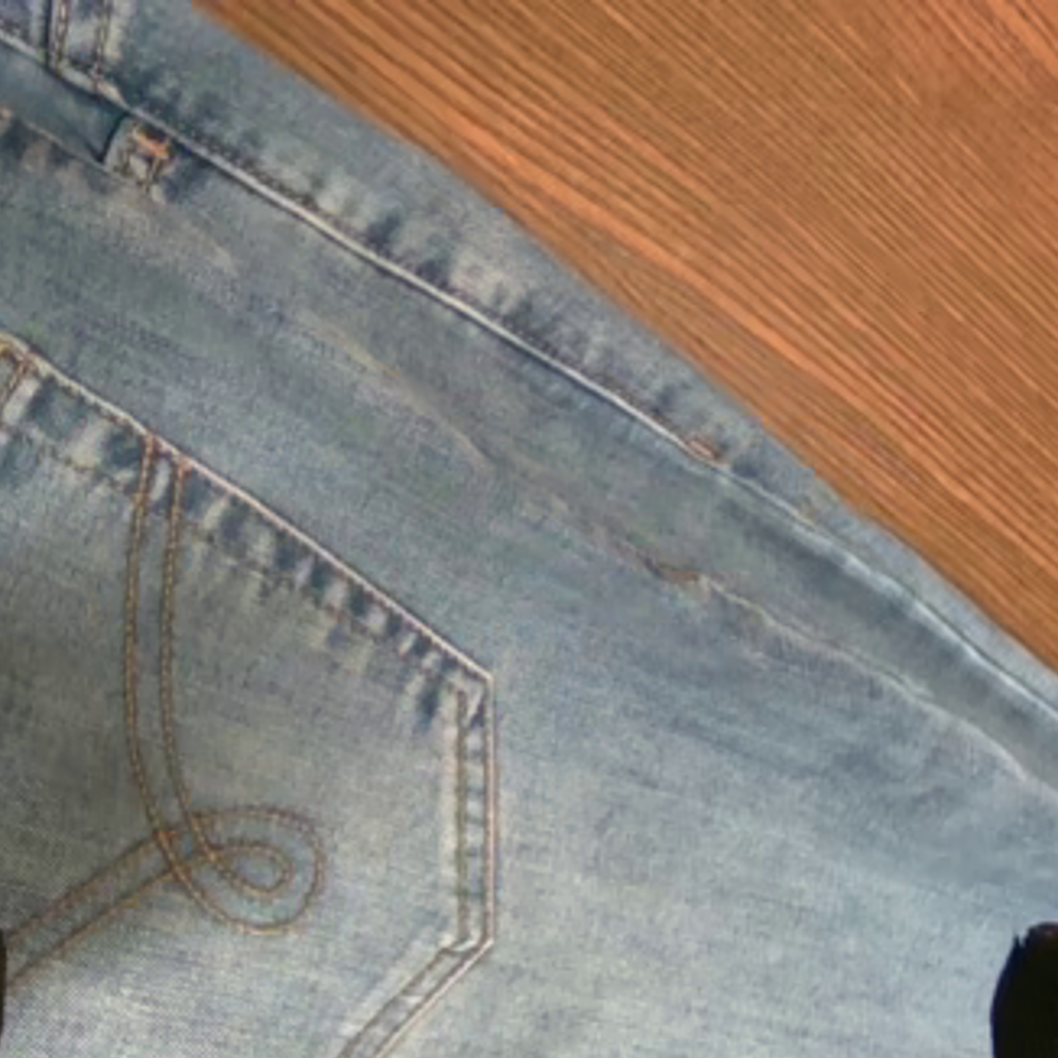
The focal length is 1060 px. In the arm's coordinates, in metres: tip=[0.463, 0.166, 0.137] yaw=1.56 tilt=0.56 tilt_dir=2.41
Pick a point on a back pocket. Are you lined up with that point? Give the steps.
Back pocket: pixel (115, 715)
Spot straight below the gripper: (250, 711)
Gap right in the image ≈ -0.027 m
Gap up in the image ≈ 0.001 m
Image right, in the arm's axes = (cos(yaw), sin(yaw)) = (cos(1.56), sin(1.56)) = (0.011, 1.000)
Image up, in the arm's axes = (-sin(yaw), cos(yaw)) = (-1.000, 0.011)
Move = gap right · image right + gap up · image up = -0.027 · (0.011, 1.000) + 0.001 · (-1.000, 0.011) = (-0.001, -0.027) m
Target = tip + move = (0.463, 0.166) + (-0.001, -0.027) = (0.462, 0.139) m
Distance to move = √((-0.001)² + (-0.027)²) = 0.027 m
Lined up (within 0.02 m)? 0.027 ≥ 0.02, so no
